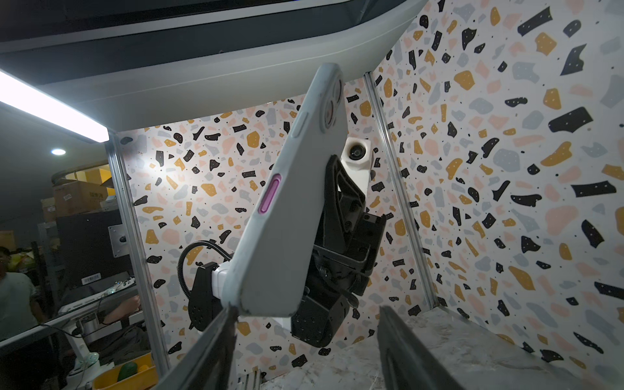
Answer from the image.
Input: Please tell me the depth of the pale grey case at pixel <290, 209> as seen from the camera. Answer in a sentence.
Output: From where the picture was taken, the pale grey case at pixel <290, 209> is about 12.2 centimetres away.
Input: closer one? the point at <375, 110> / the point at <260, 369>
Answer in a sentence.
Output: Comparing the point at <375, 110> and the point at <260, 369>, the smaller distance from the camera belongs to the point at <260, 369>.
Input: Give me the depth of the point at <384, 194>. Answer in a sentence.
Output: Along the camera's viewing axis, the point at <384, 194> is 94.5 centimetres out.
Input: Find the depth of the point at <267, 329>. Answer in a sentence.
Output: Seen from the camera, the point at <267, 329> lies at a depth of 82.1 centimetres.
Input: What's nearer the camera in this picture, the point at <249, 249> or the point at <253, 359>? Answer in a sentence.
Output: Of the point at <249, 249> and the point at <253, 359>, the one in front from the camera's view is the point at <249, 249>.
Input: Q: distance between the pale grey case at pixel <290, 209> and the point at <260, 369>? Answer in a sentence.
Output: The Euclidean distance from the pale grey case at pixel <290, 209> to the point at <260, 369> measures 91.7 centimetres.
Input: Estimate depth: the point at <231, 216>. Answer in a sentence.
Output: Looking through the camera, the point at <231, 216> is about 85.4 centimetres away.
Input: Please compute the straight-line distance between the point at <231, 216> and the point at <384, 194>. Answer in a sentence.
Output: The distance of the point at <231, 216> from the point at <384, 194> is about 63.8 centimetres.
